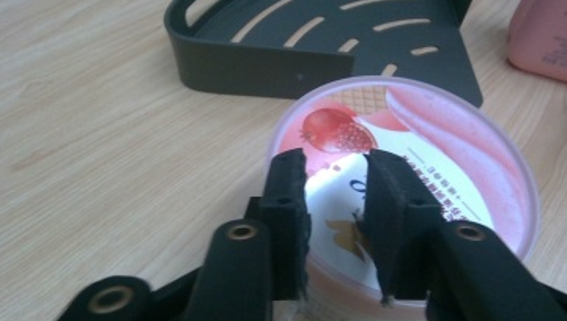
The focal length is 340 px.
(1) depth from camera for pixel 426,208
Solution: 7.2 centimeters.
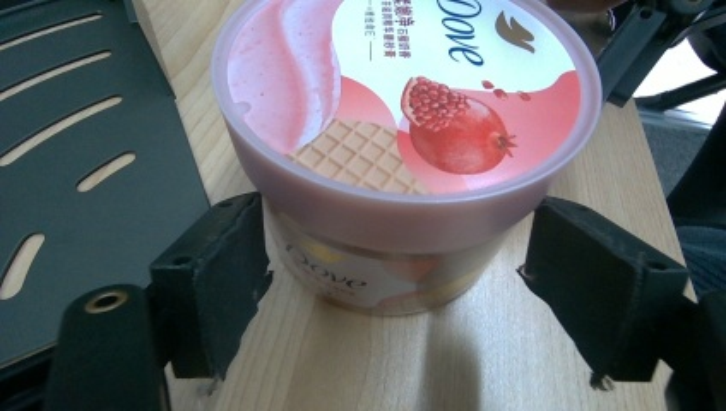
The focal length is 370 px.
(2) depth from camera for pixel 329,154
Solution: 7.0 centimeters.
